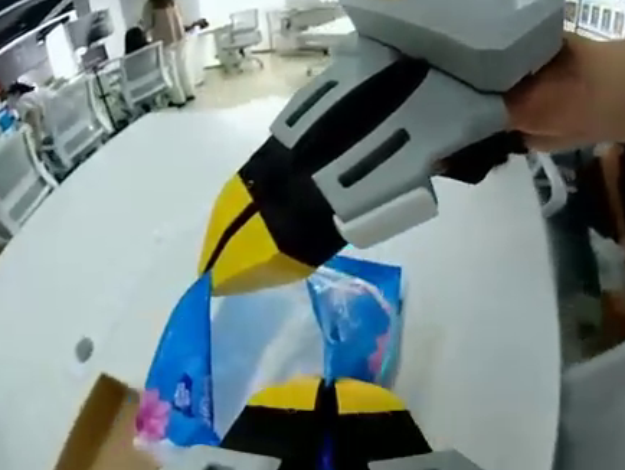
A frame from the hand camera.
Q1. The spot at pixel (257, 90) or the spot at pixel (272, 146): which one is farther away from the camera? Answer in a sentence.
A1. Given the spot at pixel (257, 90) and the spot at pixel (272, 146), the farther one from the lens is the spot at pixel (257, 90).

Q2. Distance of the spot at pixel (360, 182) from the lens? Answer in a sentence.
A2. The estimated depth of the spot at pixel (360, 182) from the camera is 8.9 cm.

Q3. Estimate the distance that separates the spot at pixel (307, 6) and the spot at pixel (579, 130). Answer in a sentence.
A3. Measured in 3D, the distance from the spot at pixel (307, 6) to the spot at pixel (579, 130) is 481.2 cm.

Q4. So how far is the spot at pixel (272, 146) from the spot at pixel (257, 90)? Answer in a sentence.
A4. The distance separating the spot at pixel (272, 146) and the spot at pixel (257, 90) is roughly 334.6 cm.

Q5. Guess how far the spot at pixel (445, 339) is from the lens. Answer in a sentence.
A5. As far as I can tell, the spot at pixel (445, 339) is 30.6 cm from the camera.

